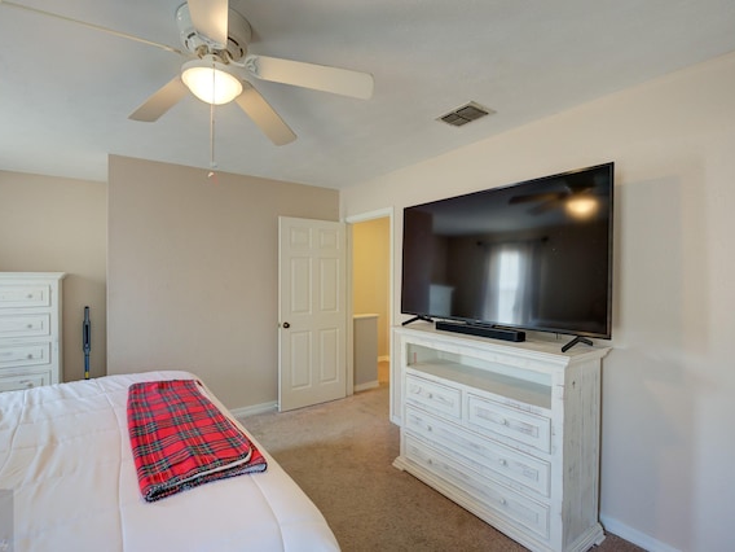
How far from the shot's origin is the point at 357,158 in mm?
3143

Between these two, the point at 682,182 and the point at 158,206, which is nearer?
the point at 682,182

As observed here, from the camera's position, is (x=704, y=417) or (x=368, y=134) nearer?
(x=704, y=417)

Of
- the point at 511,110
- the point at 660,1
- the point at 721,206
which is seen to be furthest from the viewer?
the point at 511,110

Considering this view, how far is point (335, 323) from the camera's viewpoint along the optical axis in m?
4.17

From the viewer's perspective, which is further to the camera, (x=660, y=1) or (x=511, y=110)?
(x=511, y=110)

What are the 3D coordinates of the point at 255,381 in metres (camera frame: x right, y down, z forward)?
(-1.21, 1.13, 3.76)

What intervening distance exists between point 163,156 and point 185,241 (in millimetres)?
783

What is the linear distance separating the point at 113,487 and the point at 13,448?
2.01 ft

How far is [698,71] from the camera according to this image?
5.89 feet

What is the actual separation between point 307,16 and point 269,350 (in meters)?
3.18

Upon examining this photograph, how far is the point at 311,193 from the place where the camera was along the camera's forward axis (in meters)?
4.11

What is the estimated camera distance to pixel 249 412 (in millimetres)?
3684

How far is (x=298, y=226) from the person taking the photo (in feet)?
12.8

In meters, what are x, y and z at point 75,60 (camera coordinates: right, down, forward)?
(-1.41, -1.04, 1.65)

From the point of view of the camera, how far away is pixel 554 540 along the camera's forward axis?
1.82 meters

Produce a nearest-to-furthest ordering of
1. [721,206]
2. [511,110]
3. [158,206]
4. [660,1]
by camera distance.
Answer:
[660,1] → [721,206] → [511,110] → [158,206]

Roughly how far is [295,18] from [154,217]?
2.47 meters

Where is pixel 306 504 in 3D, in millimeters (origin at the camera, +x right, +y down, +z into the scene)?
(-208, 761, 1173)

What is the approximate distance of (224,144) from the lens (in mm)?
2781

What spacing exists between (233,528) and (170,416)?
2.91 feet

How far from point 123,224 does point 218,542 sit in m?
2.94

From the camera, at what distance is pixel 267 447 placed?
2965 millimetres
